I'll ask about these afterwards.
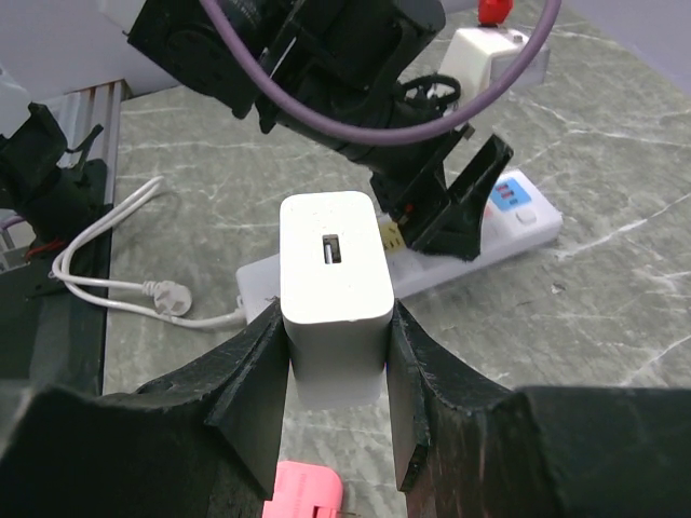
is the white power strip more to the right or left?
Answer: right
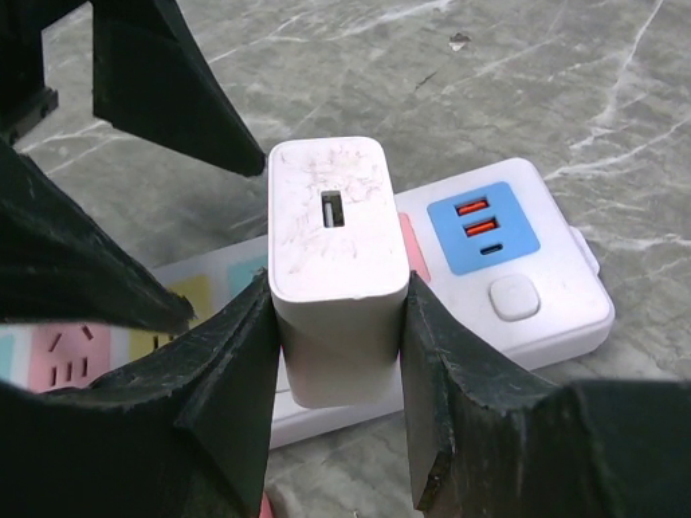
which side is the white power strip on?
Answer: right
